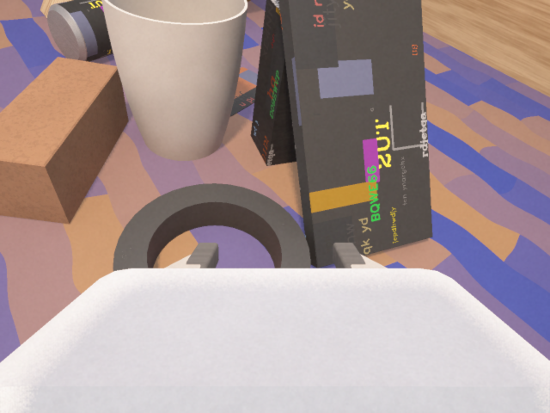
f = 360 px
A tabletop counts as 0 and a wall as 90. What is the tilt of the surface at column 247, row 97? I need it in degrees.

0 degrees

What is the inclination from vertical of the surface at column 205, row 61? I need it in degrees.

2 degrees

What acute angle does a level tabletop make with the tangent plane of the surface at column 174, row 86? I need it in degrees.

86 degrees

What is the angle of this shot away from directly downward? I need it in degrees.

43 degrees

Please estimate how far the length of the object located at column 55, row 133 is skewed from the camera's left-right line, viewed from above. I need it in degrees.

87 degrees

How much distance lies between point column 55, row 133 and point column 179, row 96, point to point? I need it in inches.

3.0 inches

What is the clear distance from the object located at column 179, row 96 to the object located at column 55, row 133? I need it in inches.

0.3 inches

